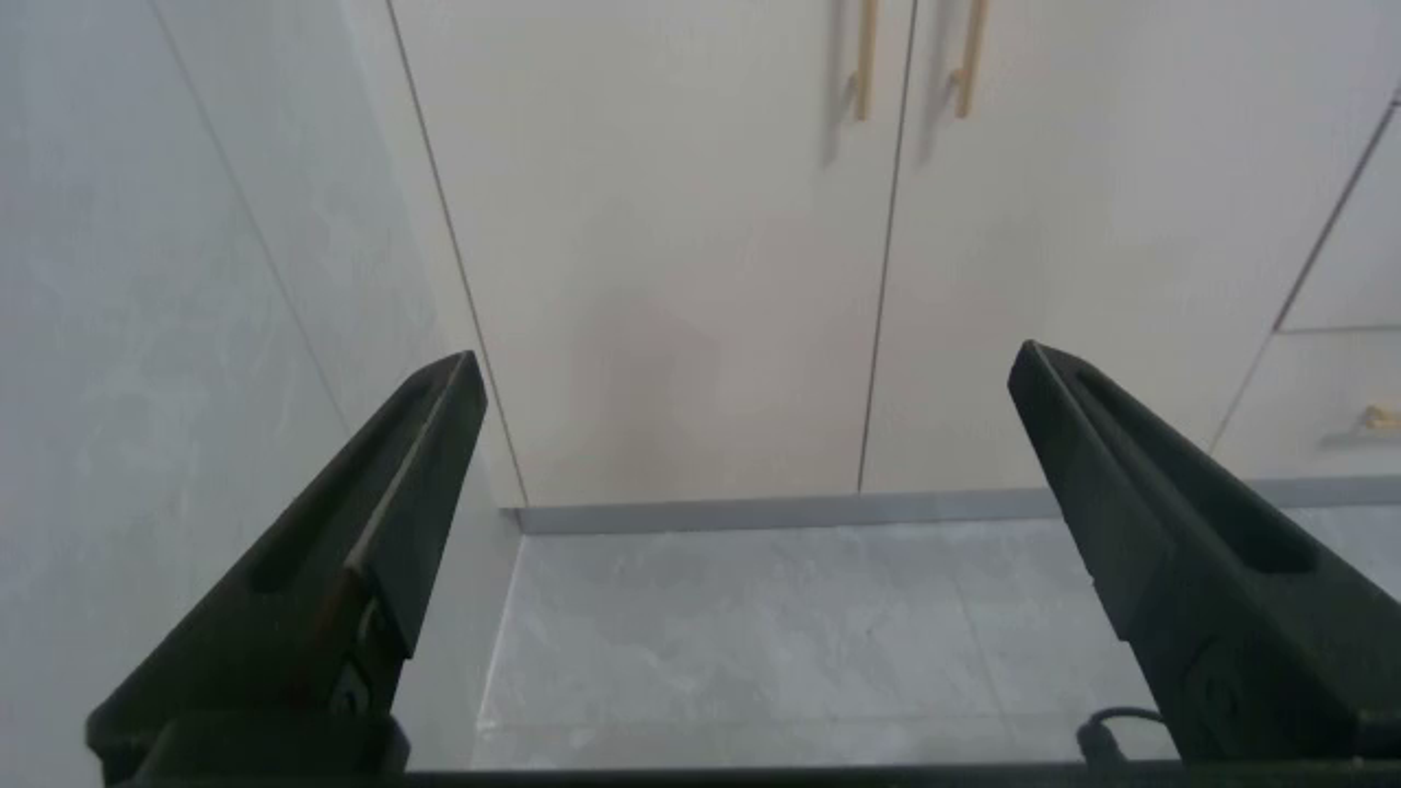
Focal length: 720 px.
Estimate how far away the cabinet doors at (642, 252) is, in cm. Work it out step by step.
Physical span ≈ 35.7 cm
Edges: (460, 252), (883, 252)
Span in the image = 883 - 460 = 423 px
Depth = focal length × physical span / span in the image = 720 × 35.7 / 423 = 60.8 cm
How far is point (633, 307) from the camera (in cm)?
64.0
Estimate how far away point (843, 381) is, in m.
0.69
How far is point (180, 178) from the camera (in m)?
0.36
